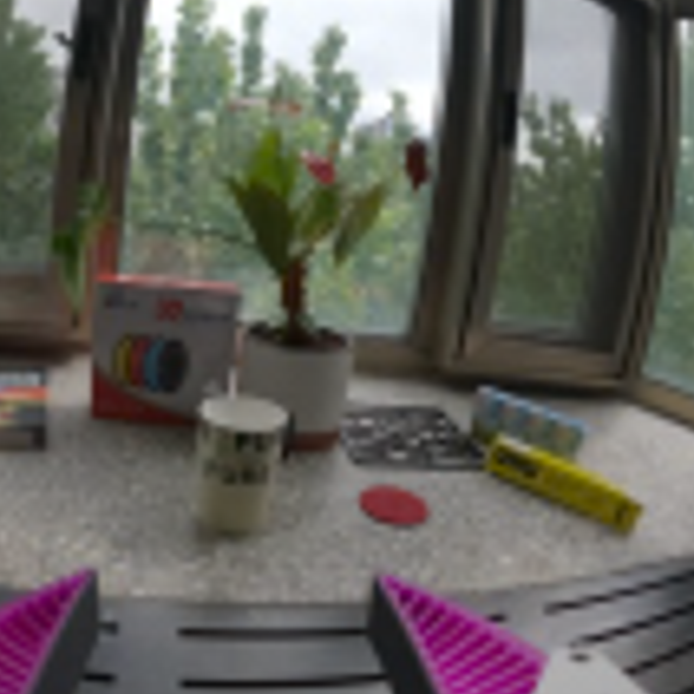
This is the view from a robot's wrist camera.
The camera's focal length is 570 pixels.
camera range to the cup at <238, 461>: 552 millimetres.
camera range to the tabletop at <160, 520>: 579 millimetres.
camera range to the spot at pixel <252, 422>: 566 millimetres.
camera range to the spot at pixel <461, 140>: 1168 millimetres.
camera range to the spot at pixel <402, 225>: 1221 millimetres.
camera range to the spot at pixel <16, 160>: 935 millimetres.
